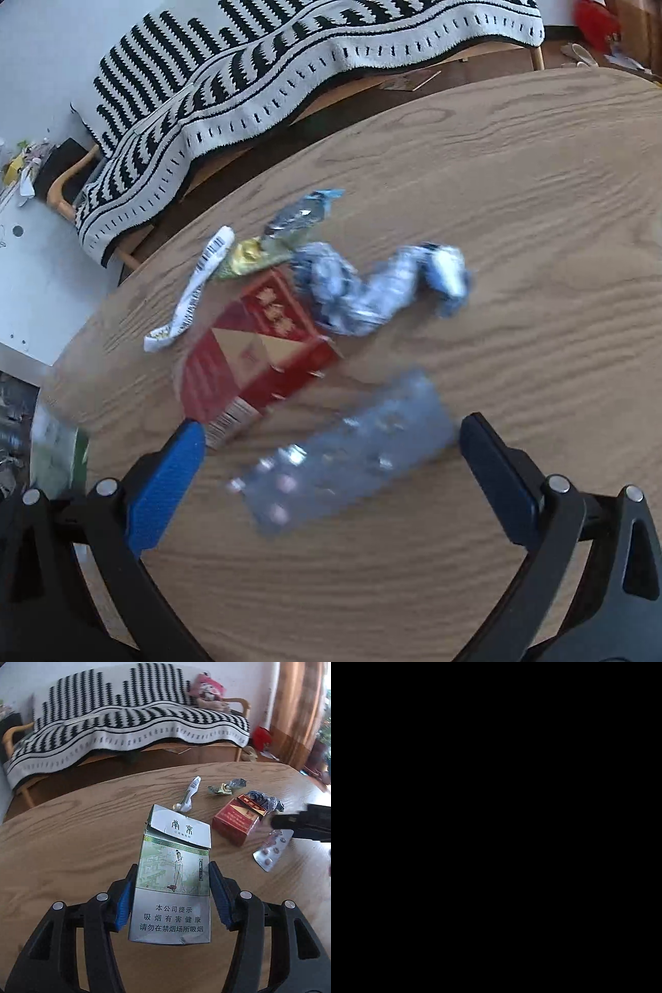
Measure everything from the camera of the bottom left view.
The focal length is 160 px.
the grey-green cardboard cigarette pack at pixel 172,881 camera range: 0.101 m
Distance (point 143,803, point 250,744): 2.356 m
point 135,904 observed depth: 0.086 m
